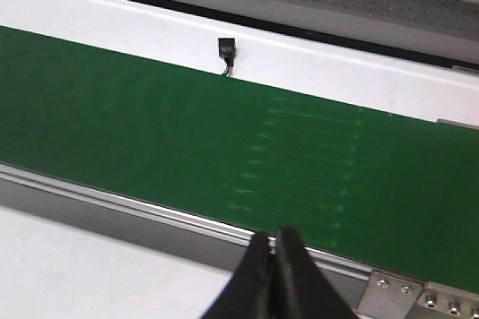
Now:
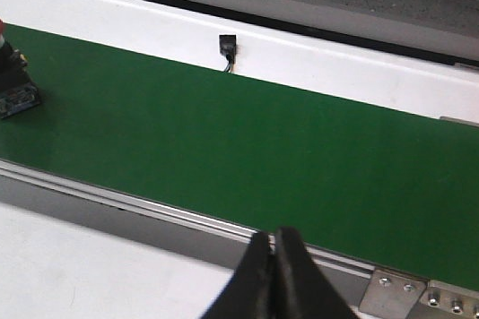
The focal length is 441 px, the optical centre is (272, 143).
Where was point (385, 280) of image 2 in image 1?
[382, 282]
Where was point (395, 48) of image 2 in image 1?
[392, 51]
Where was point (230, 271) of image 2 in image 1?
[229, 273]
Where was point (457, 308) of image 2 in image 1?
[454, 310]
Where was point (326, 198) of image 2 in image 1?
[324, 200]
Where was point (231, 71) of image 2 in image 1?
[230, 74]
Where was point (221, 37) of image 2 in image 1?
[219, 40]
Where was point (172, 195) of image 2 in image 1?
[171, 198]
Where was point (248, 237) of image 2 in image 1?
[247, 240]
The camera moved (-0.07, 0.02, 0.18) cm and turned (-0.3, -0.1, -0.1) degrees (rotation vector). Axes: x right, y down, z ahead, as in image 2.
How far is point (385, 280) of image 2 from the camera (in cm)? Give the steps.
Match in image 1: (382, 282)
Lens distortion: small
Without the rotation = (382, 282) rotated by (0.3, 0.1, 0.1) degrees = (382, 280)
Parallax in x = 382 − 385 = -3 px, too small to triangulate
Depth ≈ 28.8 cm
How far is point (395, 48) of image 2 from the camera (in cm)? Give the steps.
Match in image 1: (392, 51)
Lens distortion: small
Without the rotation = (392, 51) rotated by (0.3, 0.1, 0.1) degrees = (393, 49)
Parallax in x = 393 − 395 = -2 px, too small to triangulate
Depth ≈ 54.7 cm
